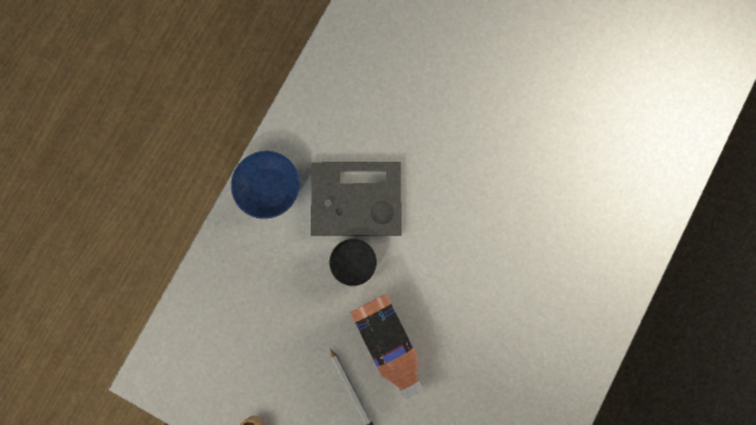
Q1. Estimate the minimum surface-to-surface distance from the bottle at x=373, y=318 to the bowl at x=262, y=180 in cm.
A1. 17 cm.

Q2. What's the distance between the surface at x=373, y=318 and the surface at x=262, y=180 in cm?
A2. 26 cm.

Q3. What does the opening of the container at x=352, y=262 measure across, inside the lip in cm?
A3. 6 cm.

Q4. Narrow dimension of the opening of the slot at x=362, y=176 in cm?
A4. 2 cm.

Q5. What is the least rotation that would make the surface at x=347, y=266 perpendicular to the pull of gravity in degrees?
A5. 0°.

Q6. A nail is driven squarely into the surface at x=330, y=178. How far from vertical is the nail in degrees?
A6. 0°.

